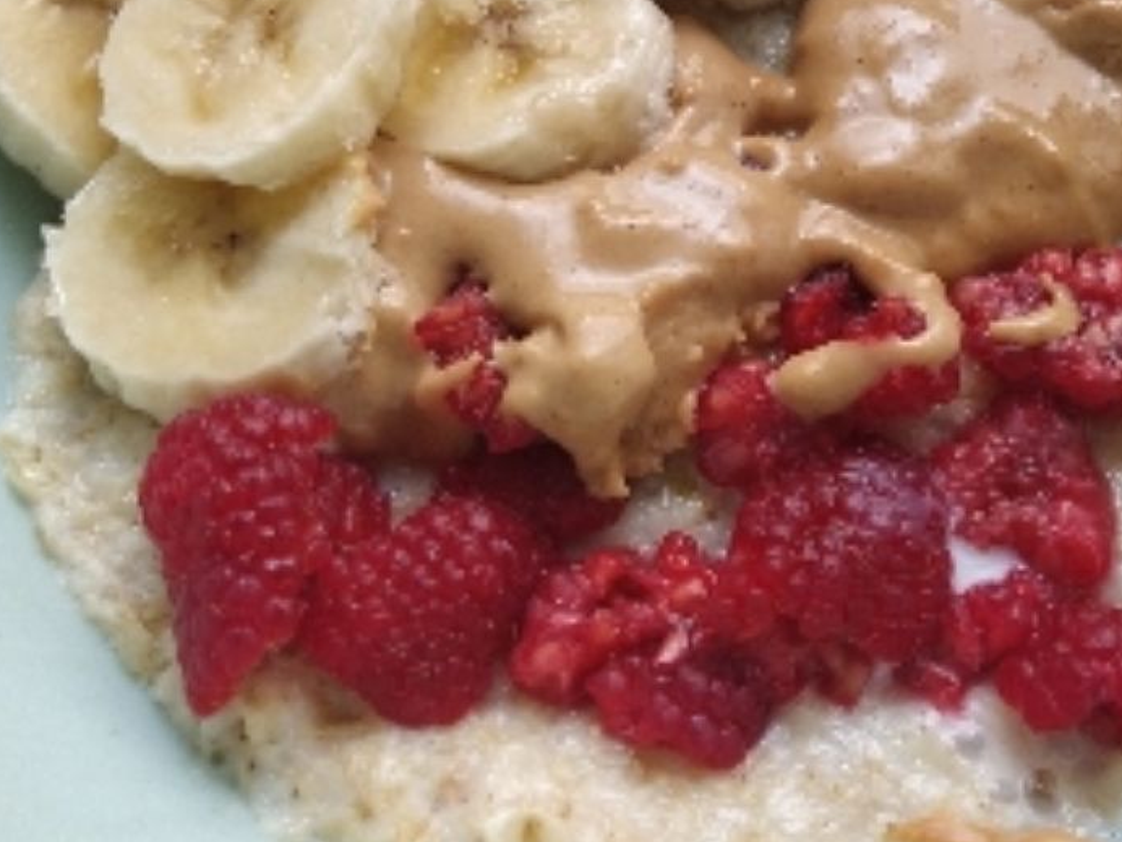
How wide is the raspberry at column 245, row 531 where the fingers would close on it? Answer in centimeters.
2.0 centimeters.
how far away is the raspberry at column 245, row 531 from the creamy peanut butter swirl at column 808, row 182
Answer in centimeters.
6.1 centimeters.
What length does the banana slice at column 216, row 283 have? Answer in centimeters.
2.9 centimeters.
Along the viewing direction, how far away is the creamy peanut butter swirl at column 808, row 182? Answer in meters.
0.304 meters.
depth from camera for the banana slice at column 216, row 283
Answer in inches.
11.7 inches.
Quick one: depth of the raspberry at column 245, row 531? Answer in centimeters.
28.1 centimeters.
